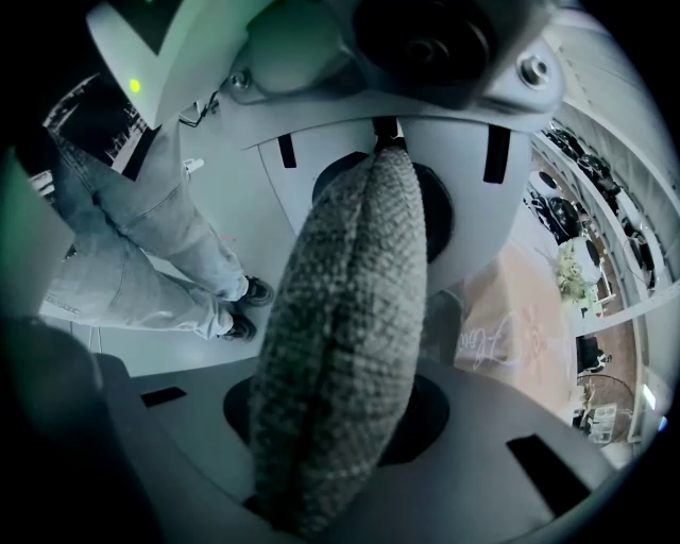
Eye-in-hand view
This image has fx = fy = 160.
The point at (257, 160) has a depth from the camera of 1.182 m.
